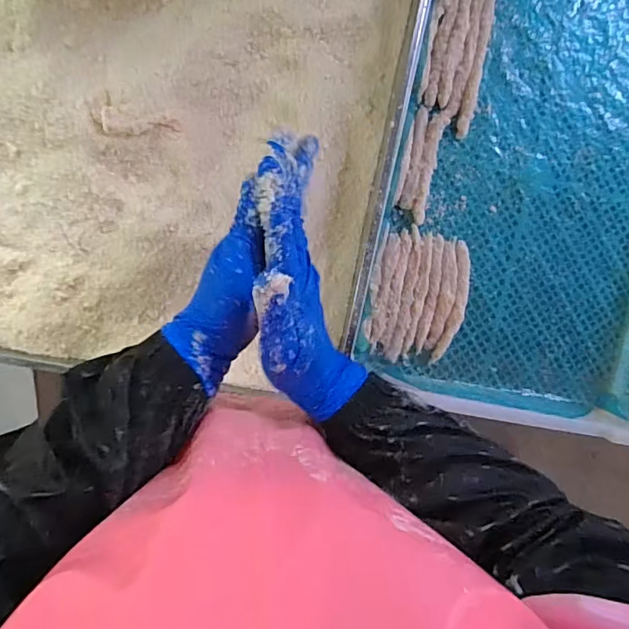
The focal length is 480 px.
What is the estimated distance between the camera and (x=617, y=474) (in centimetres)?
185.6

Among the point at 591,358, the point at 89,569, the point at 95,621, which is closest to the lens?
the point at 95,621

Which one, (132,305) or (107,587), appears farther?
(132,305)

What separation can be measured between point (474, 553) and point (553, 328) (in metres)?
0.364

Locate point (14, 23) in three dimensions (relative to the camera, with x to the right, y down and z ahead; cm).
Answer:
(-30.2, -29.6, 47.3)

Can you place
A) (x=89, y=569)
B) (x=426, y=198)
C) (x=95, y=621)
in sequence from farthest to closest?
(x=426, y=198)
(x=89, y=569)
(x=95, y=621)

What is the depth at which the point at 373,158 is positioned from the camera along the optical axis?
522 mm

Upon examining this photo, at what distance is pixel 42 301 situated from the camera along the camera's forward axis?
51.0cm

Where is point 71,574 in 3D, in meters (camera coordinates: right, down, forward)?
(-0.112, 0.119, 0.239)

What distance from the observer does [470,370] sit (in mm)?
610

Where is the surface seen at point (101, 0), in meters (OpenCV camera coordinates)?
(-0.225, -0.335, 0.490)

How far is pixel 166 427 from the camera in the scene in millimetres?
336

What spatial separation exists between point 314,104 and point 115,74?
211 mm

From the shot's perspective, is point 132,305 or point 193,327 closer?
point 193,327

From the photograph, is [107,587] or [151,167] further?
[151,167]

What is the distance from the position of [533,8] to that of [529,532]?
22.26 inches

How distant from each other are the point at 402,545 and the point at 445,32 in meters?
0.530

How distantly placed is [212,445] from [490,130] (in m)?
0.476

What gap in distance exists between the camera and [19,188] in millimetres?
507

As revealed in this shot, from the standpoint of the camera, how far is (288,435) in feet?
1.157

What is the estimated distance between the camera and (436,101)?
21.18 inches

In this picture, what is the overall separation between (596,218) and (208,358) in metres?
0.519

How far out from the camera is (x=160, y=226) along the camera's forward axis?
0.511 metres
